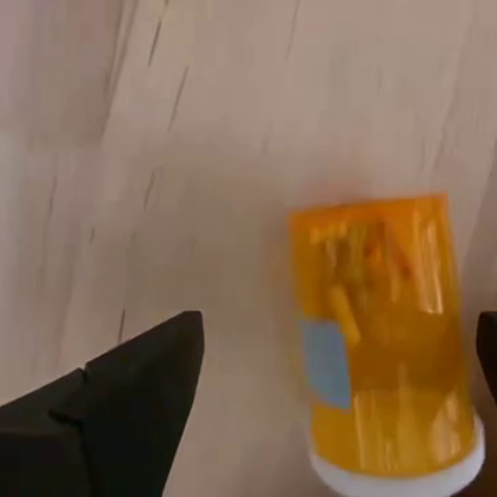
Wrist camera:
finger-to-orange medicine bottle at (383, 332) gap: 0.5 in
